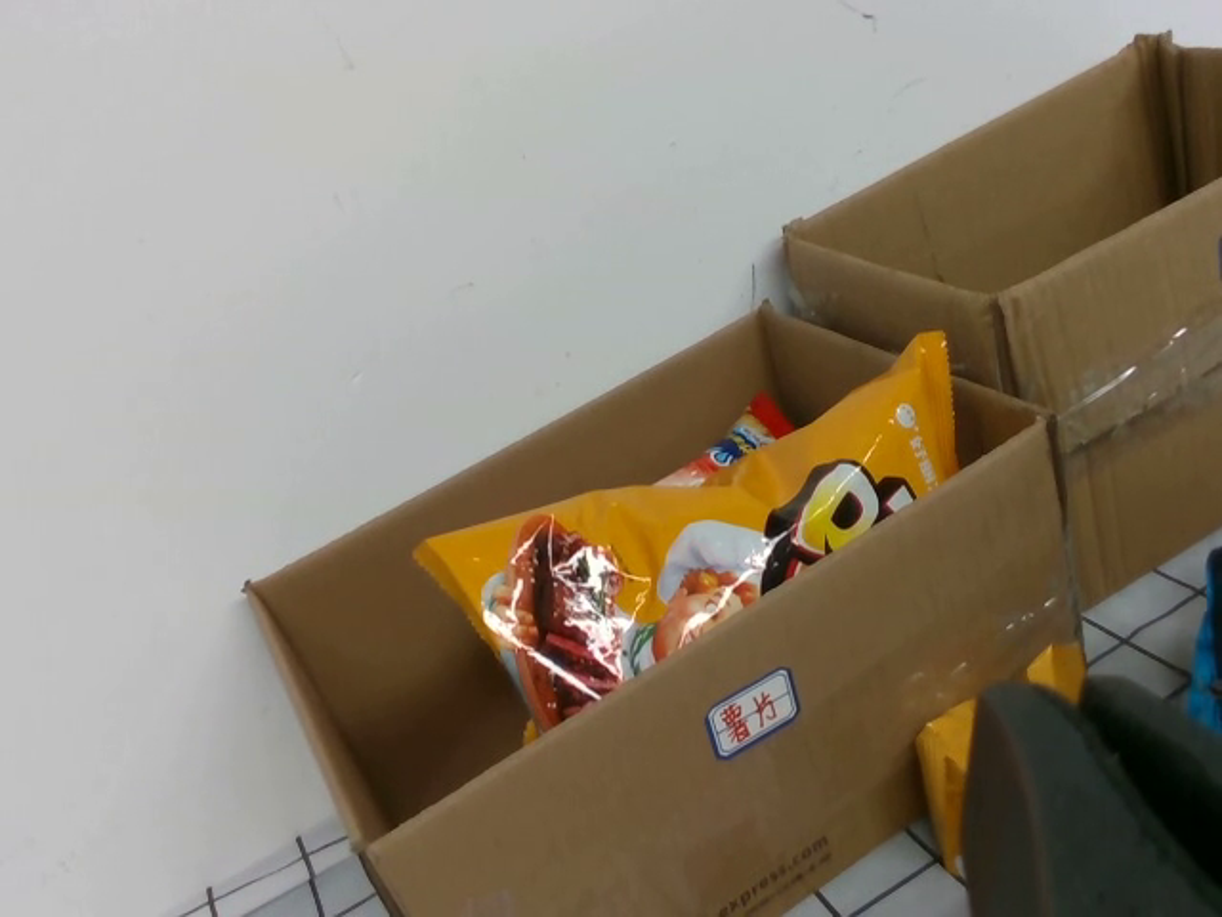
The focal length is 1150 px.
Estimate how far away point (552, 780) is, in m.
0.400
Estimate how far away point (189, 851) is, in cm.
59.7
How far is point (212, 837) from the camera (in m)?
0.600
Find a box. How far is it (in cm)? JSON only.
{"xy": [1051, 239], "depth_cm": 70.2}
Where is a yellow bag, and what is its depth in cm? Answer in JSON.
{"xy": [587, 587], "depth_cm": 44.3}
